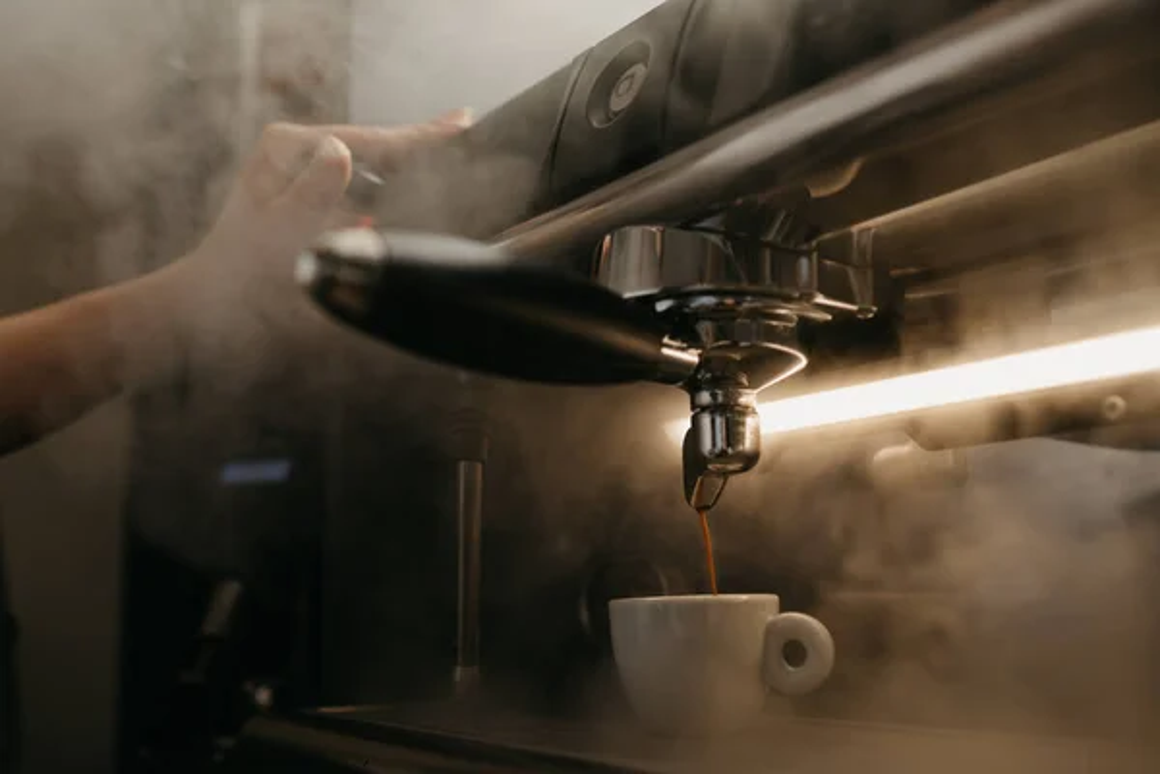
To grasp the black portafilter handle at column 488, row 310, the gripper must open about 35 millimeters.
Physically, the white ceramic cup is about 81 millimeters in length.
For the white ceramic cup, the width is 52 millimeters.
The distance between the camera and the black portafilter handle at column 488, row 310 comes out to 523 millimeters.
